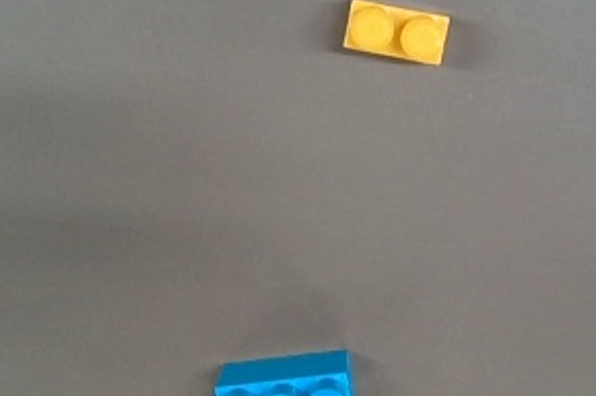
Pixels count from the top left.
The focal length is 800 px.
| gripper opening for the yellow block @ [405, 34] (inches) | 1.2 |
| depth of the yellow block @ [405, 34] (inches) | 19.3 |
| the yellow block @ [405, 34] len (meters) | 0.059 |
